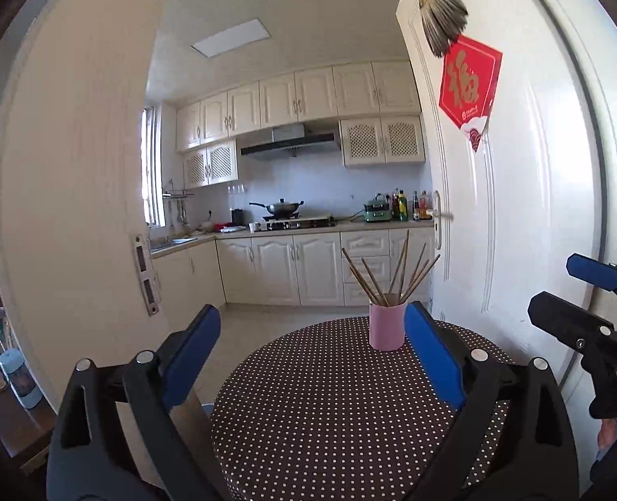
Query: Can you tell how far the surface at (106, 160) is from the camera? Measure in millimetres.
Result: Approximately 247 mm.
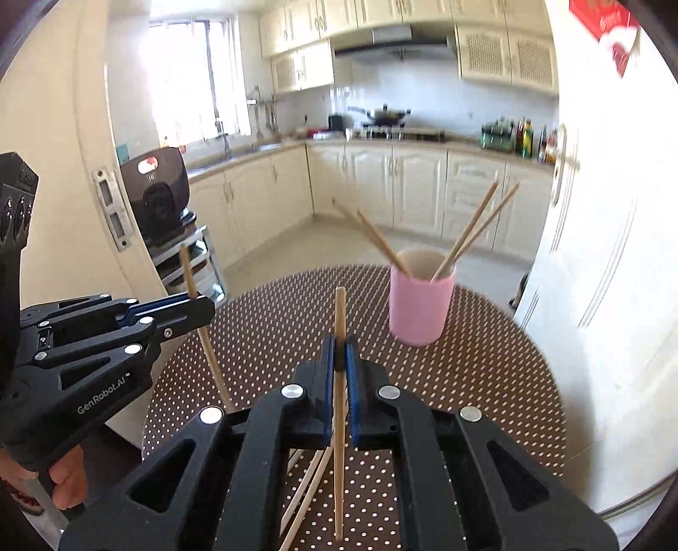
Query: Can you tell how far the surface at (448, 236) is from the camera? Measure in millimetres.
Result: Approximately 1747 mm.
